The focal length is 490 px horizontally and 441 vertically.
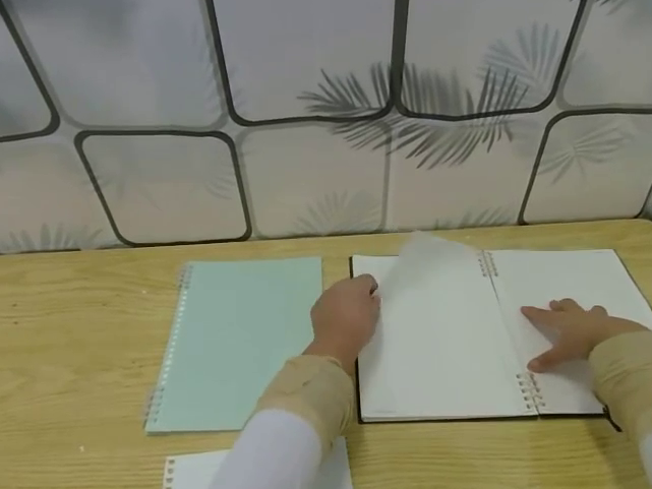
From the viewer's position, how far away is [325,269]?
645mm

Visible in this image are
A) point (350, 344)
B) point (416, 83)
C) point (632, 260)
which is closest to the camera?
point (350, 344)

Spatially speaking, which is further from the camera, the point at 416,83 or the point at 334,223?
the point at 334,223

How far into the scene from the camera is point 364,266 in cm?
64.9

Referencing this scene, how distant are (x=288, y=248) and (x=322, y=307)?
0.19m

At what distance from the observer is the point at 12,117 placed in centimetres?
55.4

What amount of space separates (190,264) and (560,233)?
1.713 ft

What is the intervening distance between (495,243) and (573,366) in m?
0.24

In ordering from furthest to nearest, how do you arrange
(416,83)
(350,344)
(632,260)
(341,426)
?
(632,260) → (416,83) → (350,344) → (341,426)

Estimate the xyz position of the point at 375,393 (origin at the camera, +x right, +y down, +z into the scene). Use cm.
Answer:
(5.3, 17.6, 51.0)

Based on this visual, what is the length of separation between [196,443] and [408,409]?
0.22m

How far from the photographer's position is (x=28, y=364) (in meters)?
0.55

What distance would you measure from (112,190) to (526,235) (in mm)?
569

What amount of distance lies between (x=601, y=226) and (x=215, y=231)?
555mm

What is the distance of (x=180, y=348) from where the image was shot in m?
0.56

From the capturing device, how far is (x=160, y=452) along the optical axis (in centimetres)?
47.3

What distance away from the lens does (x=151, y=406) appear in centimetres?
50.1

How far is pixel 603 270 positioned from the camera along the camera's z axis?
0.63 m

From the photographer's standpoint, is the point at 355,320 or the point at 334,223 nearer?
the point at 355,320

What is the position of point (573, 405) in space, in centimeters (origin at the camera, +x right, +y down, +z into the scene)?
(25.0, 18.0, 48.2)

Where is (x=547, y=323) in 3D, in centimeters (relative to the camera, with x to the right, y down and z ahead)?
(25.0, 9.9, 54.4)

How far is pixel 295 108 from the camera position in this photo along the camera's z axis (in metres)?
0.58

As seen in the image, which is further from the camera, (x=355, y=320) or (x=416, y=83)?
(x=416, y=83)
